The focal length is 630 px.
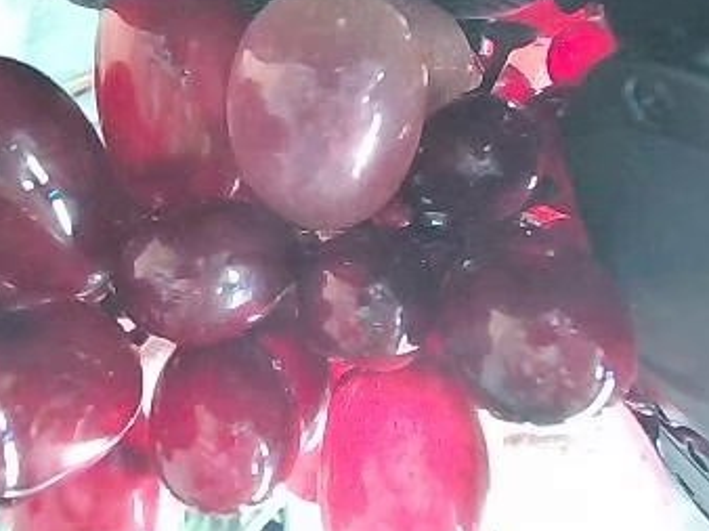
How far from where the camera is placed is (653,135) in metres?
0.071

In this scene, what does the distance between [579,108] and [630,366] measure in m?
0.033

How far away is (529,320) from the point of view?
0.080m

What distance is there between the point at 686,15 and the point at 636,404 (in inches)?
2.22

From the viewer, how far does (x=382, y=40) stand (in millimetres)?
71

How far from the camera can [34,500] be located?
0.088 meters

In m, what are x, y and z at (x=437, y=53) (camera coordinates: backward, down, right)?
(-0.081, -0.027, 0.011)

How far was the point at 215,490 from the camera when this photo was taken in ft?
0.274

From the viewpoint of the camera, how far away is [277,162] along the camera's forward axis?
7.2cm

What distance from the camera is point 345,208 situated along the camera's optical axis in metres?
0.076

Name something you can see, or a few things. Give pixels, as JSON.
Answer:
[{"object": "red grapes", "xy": [212, 336]}]

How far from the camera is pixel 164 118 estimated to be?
0.075m

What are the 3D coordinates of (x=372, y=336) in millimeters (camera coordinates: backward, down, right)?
(-82, 9, 2)

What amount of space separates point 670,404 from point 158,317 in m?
0.068
